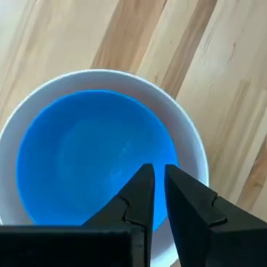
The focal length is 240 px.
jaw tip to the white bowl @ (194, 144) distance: 75 millimetres
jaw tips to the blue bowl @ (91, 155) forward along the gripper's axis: 99 millimetres
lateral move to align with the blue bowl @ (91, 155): left by 50 millimetres
